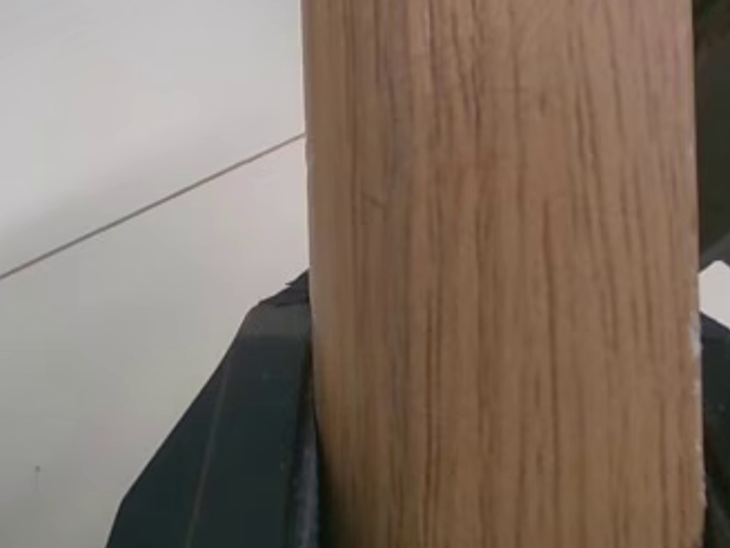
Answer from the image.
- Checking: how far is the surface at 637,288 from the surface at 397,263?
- about 17 millimeters
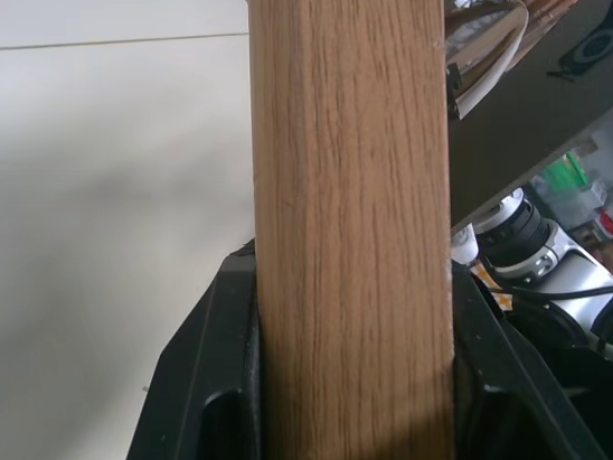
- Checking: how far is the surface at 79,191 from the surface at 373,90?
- about 237 millimeters
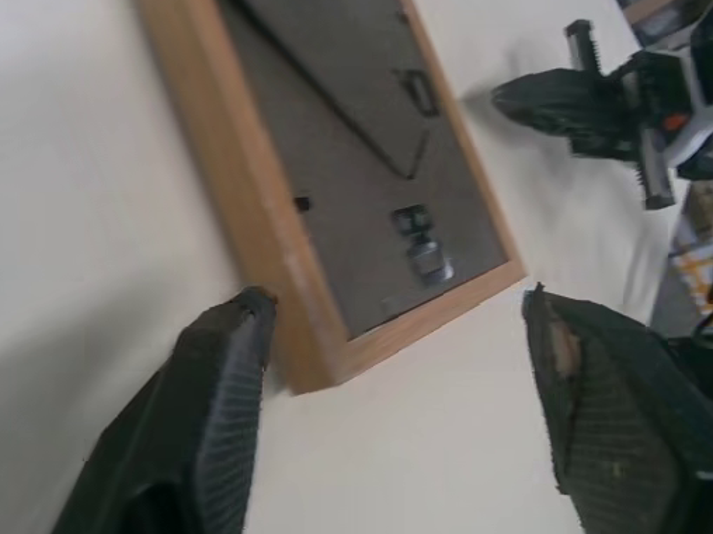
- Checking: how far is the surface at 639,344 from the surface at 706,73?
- about 239 millimeters
